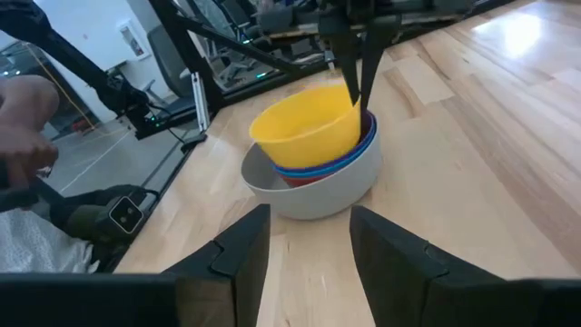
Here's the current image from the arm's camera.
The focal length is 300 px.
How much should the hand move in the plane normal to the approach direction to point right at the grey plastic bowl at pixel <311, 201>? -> Right 1.1 cm, down 7.3 cm
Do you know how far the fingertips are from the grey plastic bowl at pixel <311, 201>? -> Approximately 16.8 cm
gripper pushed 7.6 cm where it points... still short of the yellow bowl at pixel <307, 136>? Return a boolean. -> True
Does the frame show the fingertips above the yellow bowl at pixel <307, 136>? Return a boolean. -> False
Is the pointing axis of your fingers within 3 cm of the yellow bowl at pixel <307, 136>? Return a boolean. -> True
